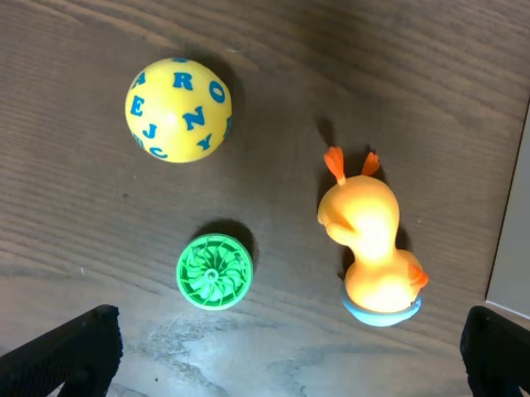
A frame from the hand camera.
The yellow ball — how wide is it in reality? (Unit: m)
Answer: around 0.063 m
Does the green disc toy measure less than 0.07 m from side to side?
Answer: yes
How far are the green disc toy at pixel (213, 269) and the yellow ball at pixel (179, 104) from each other? (Unit: m)
Answer: around 0.108 m
Camera-to-green disc toy range? (Unit: m)
Answer: around 0.240 m
